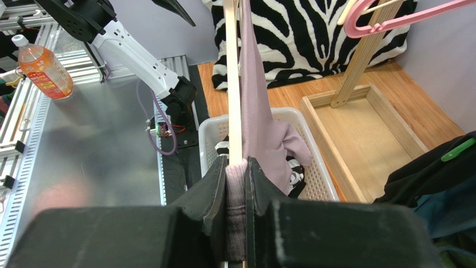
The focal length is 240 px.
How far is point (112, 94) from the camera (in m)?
0.804
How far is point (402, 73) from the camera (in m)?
0.834
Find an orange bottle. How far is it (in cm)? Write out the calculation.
Position in the image: (45, 69)
Opposite edges: (30, 79), (55, 55)
Span in pixels = sqrt((55 - 30)**2 + (79 - 55)**2) = 35 px
Actual span ~ 10.1 cm
Distance from the camera = focal length * actual span / span in pixels = 240 * 10.1 / 35 = 69.3 cm
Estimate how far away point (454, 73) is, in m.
0.682
